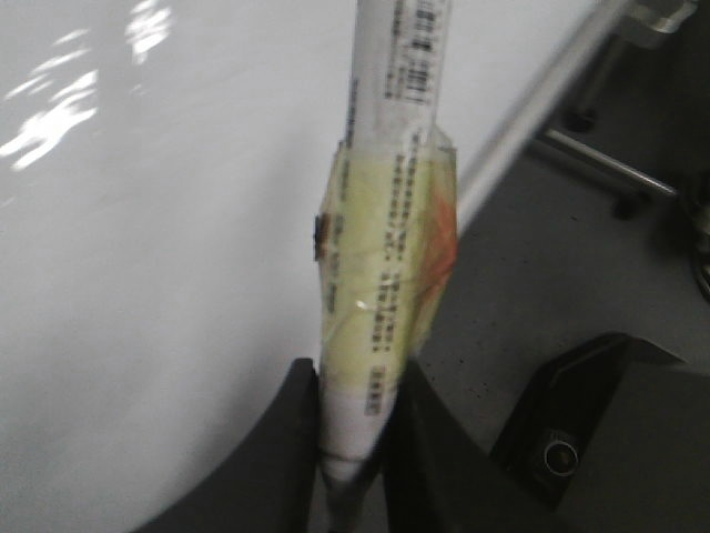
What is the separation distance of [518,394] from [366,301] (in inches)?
42.19

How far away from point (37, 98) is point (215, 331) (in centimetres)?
9.0

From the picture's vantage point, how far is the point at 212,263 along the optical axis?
185mm

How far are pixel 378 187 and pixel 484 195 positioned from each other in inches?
7.26

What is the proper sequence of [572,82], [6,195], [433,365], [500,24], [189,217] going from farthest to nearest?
[433,365], [572,82], [500,24], [189,217], [6,195]

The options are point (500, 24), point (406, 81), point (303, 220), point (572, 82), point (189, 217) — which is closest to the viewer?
point (406, 81)

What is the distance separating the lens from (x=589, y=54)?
0.284m

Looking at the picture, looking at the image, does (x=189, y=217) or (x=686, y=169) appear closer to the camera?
(x=189, y=217)

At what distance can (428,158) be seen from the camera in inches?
3.36

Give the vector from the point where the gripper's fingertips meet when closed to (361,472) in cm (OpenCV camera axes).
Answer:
(0.1, 0.8, -1.7)

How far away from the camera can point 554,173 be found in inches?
48.65

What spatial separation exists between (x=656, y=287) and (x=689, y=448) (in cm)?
55.7

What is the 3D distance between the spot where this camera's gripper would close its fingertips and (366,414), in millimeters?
21

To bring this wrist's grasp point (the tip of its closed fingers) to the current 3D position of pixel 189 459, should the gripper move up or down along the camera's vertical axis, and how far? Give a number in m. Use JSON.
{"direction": "down", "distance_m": 0.045}

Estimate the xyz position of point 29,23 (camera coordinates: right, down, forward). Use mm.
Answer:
(-84, -57, 141)

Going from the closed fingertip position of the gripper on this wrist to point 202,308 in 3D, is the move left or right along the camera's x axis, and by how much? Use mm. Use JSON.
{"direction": "left", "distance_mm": 52}

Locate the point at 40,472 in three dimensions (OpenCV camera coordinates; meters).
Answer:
(-0.097, 0.070, 0.170)

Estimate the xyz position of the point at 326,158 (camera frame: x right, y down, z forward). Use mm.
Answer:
(-11, -32, 200)

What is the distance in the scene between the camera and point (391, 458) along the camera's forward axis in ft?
0.331

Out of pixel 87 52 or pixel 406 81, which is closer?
pixel 406 81

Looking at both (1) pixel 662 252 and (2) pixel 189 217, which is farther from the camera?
(1) pixel 662 252

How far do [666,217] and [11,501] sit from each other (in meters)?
1.298

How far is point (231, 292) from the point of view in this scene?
191mm

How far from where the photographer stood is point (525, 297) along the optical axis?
1144 millimetres

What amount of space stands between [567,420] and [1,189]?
944 mm

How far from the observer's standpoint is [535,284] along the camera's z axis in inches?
45.34

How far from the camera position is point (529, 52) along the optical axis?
254 millimetres
